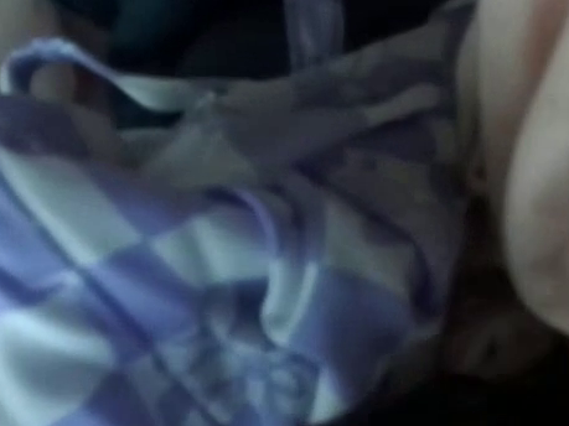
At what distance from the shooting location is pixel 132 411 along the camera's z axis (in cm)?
11.3

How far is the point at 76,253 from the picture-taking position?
11.4 centimetres

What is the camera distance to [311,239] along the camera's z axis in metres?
0.111

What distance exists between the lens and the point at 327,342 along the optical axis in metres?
0.109

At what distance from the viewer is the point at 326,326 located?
109 millimetres

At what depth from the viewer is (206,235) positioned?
0.364ft

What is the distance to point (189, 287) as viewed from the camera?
0.369ft

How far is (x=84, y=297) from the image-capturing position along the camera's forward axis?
0.115 metres

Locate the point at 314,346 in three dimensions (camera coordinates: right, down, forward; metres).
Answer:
(0.004, 0.016, 0.109)

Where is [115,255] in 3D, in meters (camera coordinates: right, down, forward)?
(-0.019, 0.005, 0.113)

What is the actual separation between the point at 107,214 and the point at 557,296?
5.4 centimetres

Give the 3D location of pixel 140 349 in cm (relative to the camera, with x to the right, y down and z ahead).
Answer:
(-1.6, 1.6, 11.5)

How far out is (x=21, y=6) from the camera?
167mm
